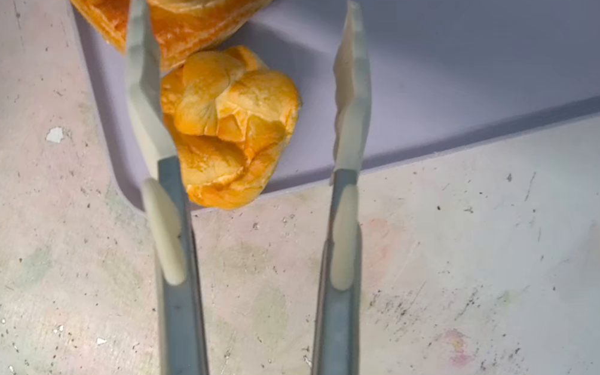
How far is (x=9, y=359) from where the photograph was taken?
0.260 meters

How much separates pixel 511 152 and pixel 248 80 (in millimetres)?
180

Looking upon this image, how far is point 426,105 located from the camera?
28.0 cm

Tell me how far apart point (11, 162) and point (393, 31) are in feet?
0.868

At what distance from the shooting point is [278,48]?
0.889 ft

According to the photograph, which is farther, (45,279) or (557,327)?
(557,327)

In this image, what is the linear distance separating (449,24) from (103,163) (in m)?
0.238

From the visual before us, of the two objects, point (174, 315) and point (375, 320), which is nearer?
point (174, 315)

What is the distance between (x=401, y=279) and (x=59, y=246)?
239 millimetres

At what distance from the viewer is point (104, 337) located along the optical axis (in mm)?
266

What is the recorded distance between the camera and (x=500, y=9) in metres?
0.283

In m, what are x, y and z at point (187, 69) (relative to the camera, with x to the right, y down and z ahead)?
(-0.063, -0.059, 0.226)

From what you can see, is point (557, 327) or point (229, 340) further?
point (557, 327)

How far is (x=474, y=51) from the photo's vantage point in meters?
0.282

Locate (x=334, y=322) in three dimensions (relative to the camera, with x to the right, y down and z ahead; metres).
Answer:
(0.007, 0.027, 0.085)

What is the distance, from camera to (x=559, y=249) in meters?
0.294

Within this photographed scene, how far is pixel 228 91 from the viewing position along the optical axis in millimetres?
225

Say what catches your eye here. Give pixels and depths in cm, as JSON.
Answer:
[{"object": "small roll", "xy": [230, 122], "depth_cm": 23.1}]
